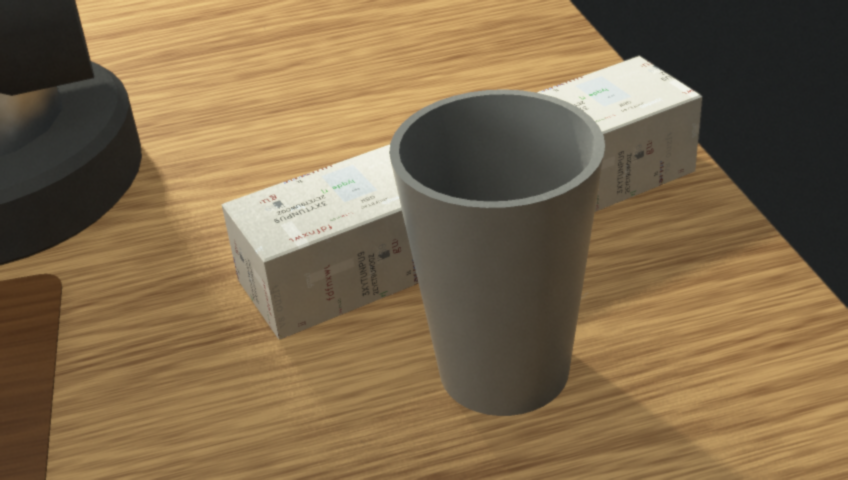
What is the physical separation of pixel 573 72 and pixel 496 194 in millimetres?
195

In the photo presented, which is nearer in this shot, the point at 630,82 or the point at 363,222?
the point at 363,222

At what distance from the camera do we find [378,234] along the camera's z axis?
16.66 inches

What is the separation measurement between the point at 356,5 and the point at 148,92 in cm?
13.2

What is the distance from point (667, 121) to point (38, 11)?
0.250 m

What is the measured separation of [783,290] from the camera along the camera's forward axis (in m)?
0.430

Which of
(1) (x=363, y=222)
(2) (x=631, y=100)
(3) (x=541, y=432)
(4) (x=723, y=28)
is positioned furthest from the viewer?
(4) (x=723, y=28)

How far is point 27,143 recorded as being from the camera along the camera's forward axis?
483 mm

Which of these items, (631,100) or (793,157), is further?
(793,157)

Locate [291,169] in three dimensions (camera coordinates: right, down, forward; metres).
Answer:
(-0.060, -0.032, 0.517)

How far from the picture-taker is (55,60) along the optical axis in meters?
0.451

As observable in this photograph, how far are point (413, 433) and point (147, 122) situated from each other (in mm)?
249

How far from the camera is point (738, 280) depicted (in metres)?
0.436

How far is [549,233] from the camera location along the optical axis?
0.335 meters

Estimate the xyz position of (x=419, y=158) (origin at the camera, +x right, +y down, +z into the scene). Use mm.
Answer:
(-1, -26, 370)

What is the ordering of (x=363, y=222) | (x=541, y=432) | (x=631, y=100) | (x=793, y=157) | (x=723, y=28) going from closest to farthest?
1. (x=541, y=432)
2. (x=363, y=222)
3. (x=631, y=100)
4. (x=793, y=157)
5. (x=723, y=28)

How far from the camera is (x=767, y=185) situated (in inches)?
65.77

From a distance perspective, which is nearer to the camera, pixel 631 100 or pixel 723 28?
pixel 631 100

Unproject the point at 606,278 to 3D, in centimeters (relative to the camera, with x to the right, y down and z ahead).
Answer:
(7.0, 1.5, 44.3)

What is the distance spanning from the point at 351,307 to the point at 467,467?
0.294ft

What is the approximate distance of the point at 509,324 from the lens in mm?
358

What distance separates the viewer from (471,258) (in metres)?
0.340
